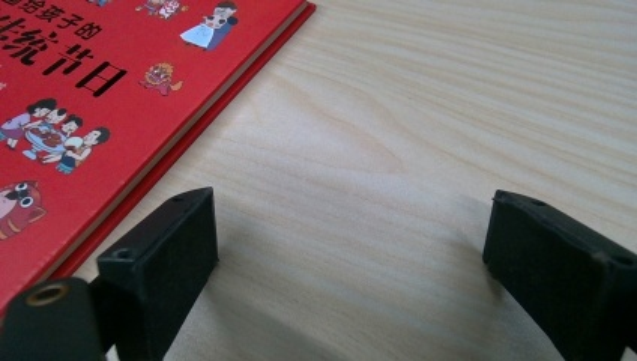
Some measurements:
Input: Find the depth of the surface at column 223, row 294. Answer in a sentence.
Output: The surface at column 223, row 294 is at a depth of 95 mm.
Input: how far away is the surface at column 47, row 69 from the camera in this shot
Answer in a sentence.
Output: In this image, the depth of the surface at column 47, row 69 is roughly 123 mm.
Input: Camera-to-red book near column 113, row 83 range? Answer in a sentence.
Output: In camera coordinates, the red book near column 113, row 83 has a depth of 120 mm.
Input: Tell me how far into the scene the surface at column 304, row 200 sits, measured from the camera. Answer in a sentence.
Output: Looking through the camera, the surface at column 304, row 200 is about 109 mm away.
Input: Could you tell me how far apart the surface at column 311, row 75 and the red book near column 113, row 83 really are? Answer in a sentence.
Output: In the real scene, the surface at column 311, row 75 and the red book near column 113, row 83 are separated by 76 mm, point to point.
